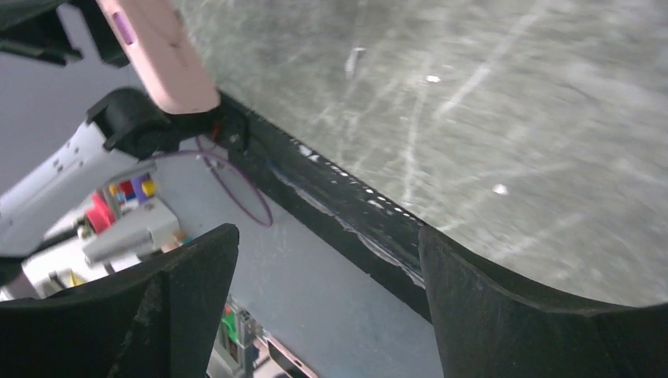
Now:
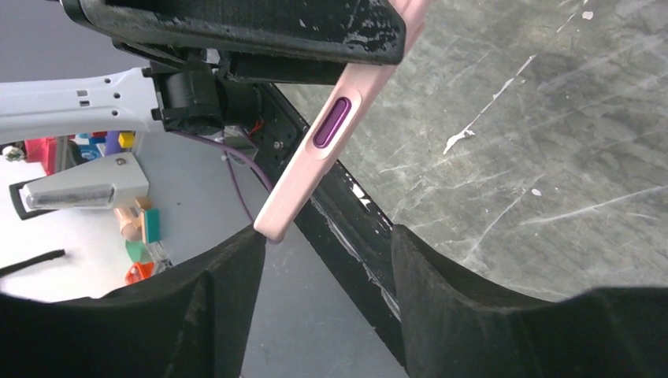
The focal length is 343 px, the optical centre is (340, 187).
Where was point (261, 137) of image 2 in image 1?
[223, 137]
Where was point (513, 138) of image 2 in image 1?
[393, 35]
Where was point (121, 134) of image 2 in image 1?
[142, 184]
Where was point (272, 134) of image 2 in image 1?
[228, 131]
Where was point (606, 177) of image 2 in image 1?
[482, 31]
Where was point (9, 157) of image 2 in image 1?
[83, 236]
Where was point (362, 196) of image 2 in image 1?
[310, 154]
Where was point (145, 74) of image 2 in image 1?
[88, 122]
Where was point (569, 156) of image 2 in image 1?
[442, 27]
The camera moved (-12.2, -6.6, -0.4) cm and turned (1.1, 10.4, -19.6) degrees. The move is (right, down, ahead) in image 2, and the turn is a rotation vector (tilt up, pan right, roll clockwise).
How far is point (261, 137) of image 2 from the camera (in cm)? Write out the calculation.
Match in image 1: (223, 137)
Lens distortion: small
Corrected for the turn = (223, 137) rotated by (-1.1, -10.4, 19.6) degrees = (175, 90)
Shift in x = 175 - 261 = -86 px
Pixels from centre = 175 - 340 = -165 px
Depth = (focal length × move right - pixels from centre × move ahead) / shift = (343 × (-12.2) - (-165) × (-0.4)) / (-86) = (-4184.6 - 66) / (-86) = -4250.6 / (-86) = 49.4 cm
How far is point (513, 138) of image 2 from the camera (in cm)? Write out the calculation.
Match in image 1: (393, 35)
Lens distortion: small
Corrected for the turn = (393, 35) rotated by (-1.1, -10.4, 19.6) degrees = (377, 62)
Shift in x = 377 - 513 = -136 px
Pixels from centre = 377 - 340 = 37 px
Depth = (focal length × move right - pixels from centre × move ahead) / shift = (343 × (-12.2) - 37 × (-0.4)) / (-136) = (-4184.6 - (-14.8)) / (-136) = -4169.8 / (-136) = 30.7 cm
